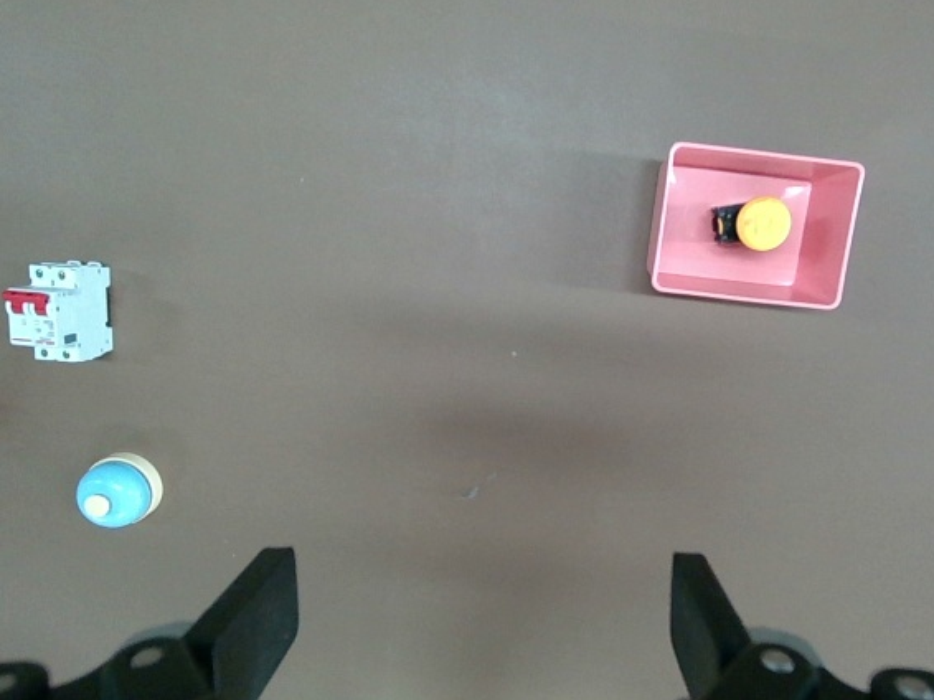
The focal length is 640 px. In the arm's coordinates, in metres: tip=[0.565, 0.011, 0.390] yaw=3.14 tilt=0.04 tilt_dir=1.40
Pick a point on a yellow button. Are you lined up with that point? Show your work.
Yellow button: pixel (764, 218)
Where the gripper would land: (517, 336)
Offset right in the image ≈ 0.180 m
Offset up in the image ≈ 0.095 m
Image right, in the arm's axes = (cos(yaw), sin(yaw)) = (cos(3.14), sin(3.14)) = (-1.000, 0.002)
Image up, in the arm's axes = (-sin(yaw), cos(yaw)) = (-0.002, -1.000)
Move = offset right * image right + offset up * image up = 0.180 * (-1.000, 0.002) + 0.095 * (-0.002, -1.000) = (-0.180, -0.095) m
Goal = tip + move = (0.565, 0.011) + (-0.180, -0.095) = (0.385, -0.084) m
Distance to move = sqrt((-0.180)^2 + (-0.095)^2) = 0.204 m
Lined up (within 0.02 m)? 0.204 >= 0.02, so no
